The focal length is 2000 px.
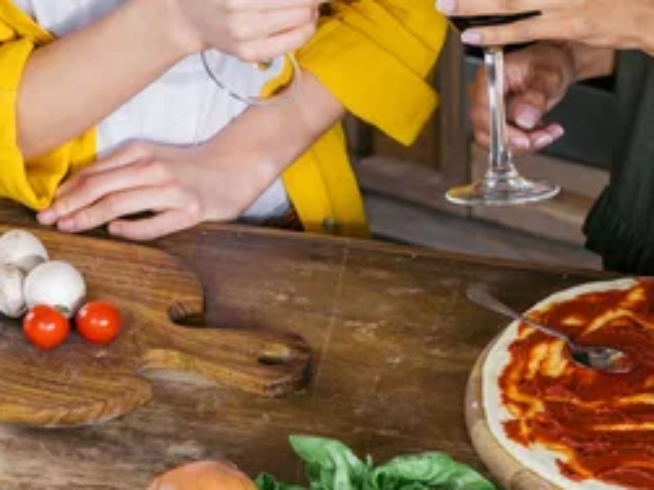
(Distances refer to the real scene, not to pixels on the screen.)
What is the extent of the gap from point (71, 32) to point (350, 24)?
11.1 inches

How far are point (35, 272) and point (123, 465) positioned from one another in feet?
0.74

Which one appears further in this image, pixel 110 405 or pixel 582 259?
pixel 582 259

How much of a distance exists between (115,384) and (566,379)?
37 cm

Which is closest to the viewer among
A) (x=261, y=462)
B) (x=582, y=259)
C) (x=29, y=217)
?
(x=261, y=462)

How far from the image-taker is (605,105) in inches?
132

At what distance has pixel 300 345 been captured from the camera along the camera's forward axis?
68.3 inches

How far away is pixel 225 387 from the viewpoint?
1703 mm

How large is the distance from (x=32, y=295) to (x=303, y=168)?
428 millimetres

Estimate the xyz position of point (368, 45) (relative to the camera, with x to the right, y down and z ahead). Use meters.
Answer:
(0.04, -0.20, 2.03)

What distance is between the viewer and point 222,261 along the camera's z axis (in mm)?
1866

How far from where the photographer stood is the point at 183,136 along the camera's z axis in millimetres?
2079

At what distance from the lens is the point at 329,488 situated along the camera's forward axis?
1470mm

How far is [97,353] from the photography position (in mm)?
1723

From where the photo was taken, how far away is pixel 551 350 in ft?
5.51

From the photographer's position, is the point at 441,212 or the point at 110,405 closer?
the point at 110,405

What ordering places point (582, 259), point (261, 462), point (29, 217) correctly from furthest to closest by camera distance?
point (582, 259), point (29, 217), point (261, 462)

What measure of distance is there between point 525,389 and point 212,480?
0.31 metres

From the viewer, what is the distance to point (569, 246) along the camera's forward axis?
3601 mm

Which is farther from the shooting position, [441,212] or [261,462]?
[441,212]

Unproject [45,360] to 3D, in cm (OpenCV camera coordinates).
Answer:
(-24, 10, 171)

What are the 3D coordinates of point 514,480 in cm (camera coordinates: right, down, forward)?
(14, 18, 155)

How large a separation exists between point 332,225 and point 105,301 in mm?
409
